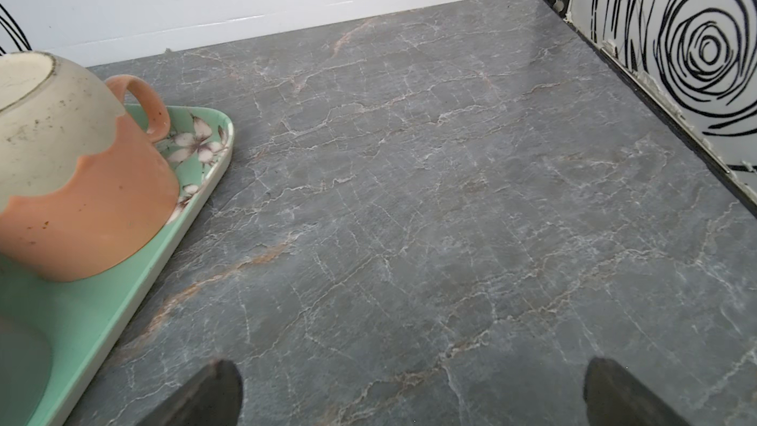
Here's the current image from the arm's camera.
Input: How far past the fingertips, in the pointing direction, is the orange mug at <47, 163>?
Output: About 4 in.
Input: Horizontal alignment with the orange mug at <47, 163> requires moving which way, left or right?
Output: Left.
